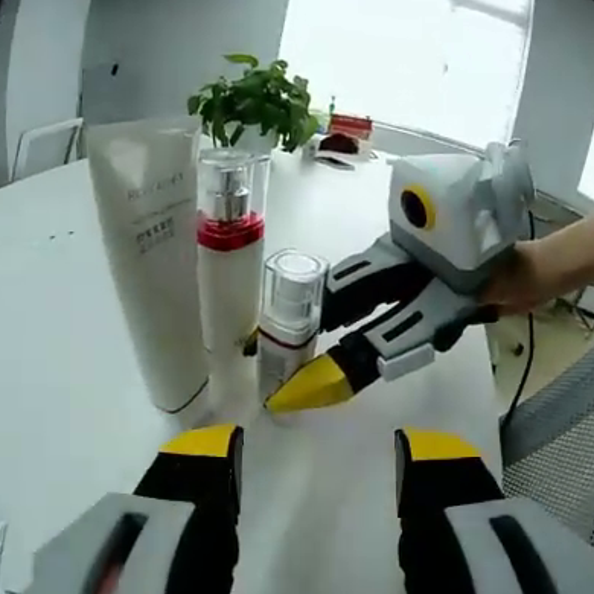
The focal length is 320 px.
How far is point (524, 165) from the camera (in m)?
0.14
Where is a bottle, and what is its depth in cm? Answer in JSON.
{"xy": [294, 274], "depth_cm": 15.4}
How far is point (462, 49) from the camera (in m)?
1.67
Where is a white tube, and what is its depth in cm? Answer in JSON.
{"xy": [142, 160], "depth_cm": 10.4}
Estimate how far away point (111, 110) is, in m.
2.39
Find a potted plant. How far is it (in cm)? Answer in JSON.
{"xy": [261, 107], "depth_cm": 75.6}
